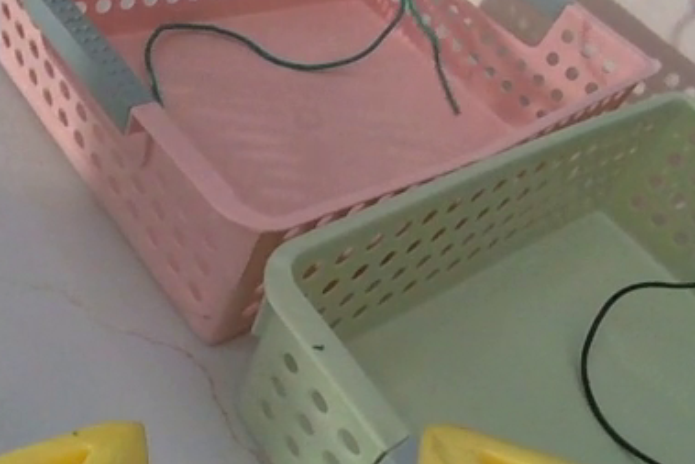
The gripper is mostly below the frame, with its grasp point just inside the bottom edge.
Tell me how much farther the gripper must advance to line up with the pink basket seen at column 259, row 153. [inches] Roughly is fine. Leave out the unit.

11

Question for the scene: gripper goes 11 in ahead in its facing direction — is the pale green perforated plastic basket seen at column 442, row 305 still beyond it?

No

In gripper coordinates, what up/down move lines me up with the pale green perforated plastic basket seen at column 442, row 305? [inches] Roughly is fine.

down 5

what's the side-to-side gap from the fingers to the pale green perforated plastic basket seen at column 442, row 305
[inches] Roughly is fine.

right 3

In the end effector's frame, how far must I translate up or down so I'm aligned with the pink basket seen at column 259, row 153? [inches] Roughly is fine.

down 3

